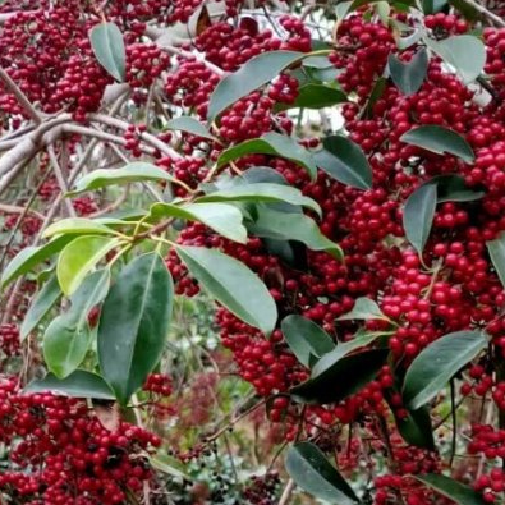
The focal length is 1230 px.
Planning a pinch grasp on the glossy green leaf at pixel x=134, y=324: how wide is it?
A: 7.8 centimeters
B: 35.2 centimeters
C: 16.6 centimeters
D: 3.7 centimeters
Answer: D: 3.7 centimeters
